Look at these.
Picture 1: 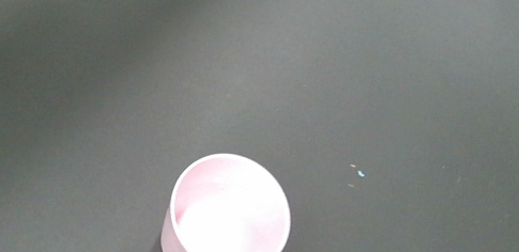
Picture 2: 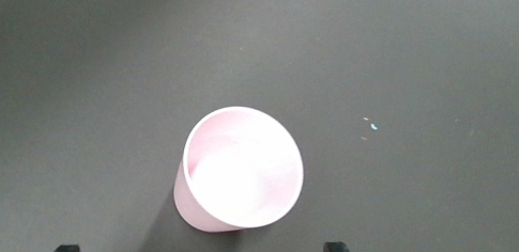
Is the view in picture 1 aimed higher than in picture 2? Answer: yes
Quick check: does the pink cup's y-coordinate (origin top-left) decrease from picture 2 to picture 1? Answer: no
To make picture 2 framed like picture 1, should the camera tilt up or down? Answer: up
